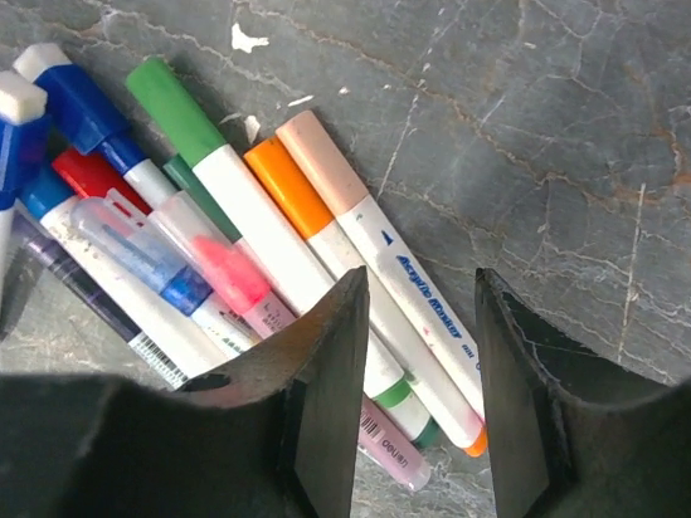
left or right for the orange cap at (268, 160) The answer is left.
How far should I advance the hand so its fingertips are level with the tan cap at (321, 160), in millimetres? Something like 28 millimetres.
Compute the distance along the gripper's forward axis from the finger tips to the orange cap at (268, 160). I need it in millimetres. 27 millimetres or so.
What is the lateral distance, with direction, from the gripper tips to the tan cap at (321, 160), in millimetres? Best guess: 28 millimetres left.
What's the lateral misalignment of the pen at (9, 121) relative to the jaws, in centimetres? It's 10.5 centimetres left.
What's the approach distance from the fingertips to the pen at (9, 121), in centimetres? 2.4 centimetres ahead.
